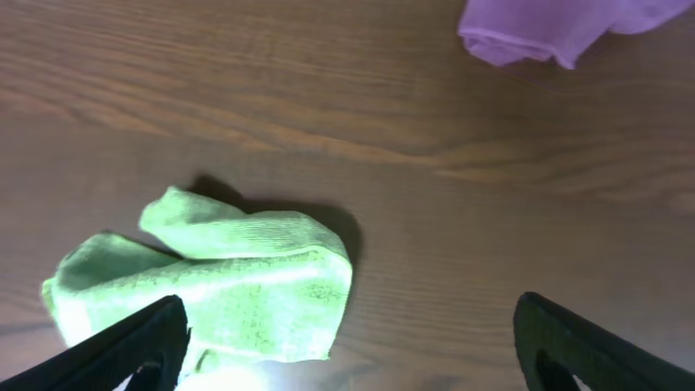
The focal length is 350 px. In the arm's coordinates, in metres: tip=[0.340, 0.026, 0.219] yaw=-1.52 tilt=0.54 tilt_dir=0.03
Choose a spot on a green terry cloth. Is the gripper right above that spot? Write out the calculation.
Green terry cloth: at (258, 278)
Where the gripper would land: (341, 263)
Gap right in the image: about -0.066 m
Gap up in the image: about -0.013 m
Image right, in the arm's axes = (cos(yaw), sin(yaw)) = (cos(-1.52), sin(-1.52)) = (0.051, -0.999)
Image up, in the arm's axes = (-sin(yaw), cos(yaw)) = (0.999, 0.051)
Move = gap right * image right + gap up * image up = -0.066 * (0.051, -0.999) + (-0.013) * (0.999, 0.051) = (-0.016, 0.065) m
Target = tip + move = (0.340, 0.026) + (-0.016, 0.065) = (0.324, 0.091) m
Distance to move = sqrt((-0.016)^2 + 0.065^2) = 0.067 m
Lined up (within 0.02 m)? 0.067 >= 0.02, so no
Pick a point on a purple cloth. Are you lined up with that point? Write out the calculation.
Purple cloth: at (513, 30)
Where the gripper would land: (341, 263)
Gap right in the image: about 0.148 m
Gap up in the image: about 0.202 m
Image right, in the arm's axes = (cos(yaw), sin(yaw)) = (cos(-1.52), sin(-1.52)) = (0.051, -0.999)
Image up, in the arm's axes = (-sin(yaw), cos(yaw)) = (0.999, 0.051)
Move = gap right * image right + gap up * image up = 0.148 * (0.051, -0.999) + 0.202 * (0.999, 0.051) = (0.209, -0.138) m
Target = tip + move = (0.340, 0.026) + (0.209, -0.138) = (0.549, -0.112) m
Distance to move = sqrt(0.209^2 + (-0.138)^2) = 0.250 m
Lined up (within 0.02 m)? 0.250 >= 0.02, so no
